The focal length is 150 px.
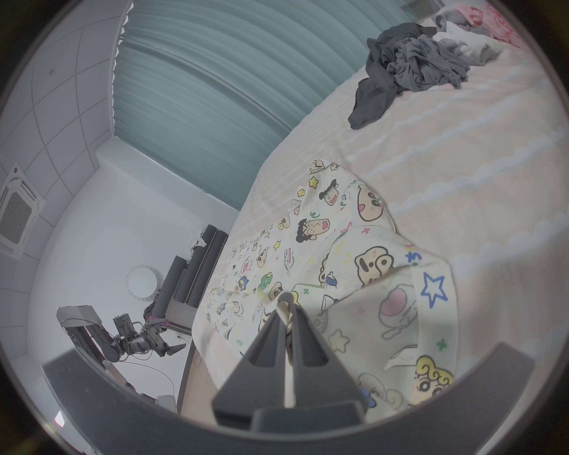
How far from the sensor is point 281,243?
329mm

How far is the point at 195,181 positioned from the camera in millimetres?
2103

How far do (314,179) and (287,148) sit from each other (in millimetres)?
684

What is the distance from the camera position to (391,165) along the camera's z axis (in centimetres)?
17.8

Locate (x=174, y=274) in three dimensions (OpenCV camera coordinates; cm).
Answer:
(-149.3, 63.1, 177.1)

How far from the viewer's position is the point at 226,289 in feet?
1.516

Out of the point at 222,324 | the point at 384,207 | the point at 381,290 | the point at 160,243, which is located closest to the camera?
the point at 381,290

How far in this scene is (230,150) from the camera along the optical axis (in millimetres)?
1642

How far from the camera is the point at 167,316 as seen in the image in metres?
1.649

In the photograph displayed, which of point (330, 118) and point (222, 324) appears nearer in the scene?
point (222, 324)

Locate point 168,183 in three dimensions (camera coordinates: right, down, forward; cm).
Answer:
(-178.2, -67.9, 196.6)

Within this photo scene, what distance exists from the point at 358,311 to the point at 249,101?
1.665m

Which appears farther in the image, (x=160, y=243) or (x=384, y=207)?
(x=160, y=243)

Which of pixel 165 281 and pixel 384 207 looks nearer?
pixel 384 207

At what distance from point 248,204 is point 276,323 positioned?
34.43 inches

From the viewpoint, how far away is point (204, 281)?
1.866 m

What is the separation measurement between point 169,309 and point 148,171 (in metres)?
2.094

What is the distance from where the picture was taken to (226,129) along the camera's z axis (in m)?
1.414

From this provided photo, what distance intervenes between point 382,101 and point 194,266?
2.335 meters

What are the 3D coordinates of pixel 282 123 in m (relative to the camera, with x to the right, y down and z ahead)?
(-0.017, -1.004, 1.305)

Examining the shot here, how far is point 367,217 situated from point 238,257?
46.4 centimetres

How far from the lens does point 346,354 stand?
10.8 centimetres

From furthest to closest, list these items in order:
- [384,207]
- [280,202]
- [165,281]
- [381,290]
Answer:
[165,281] > [280,202] > [384,207] > [381,290]
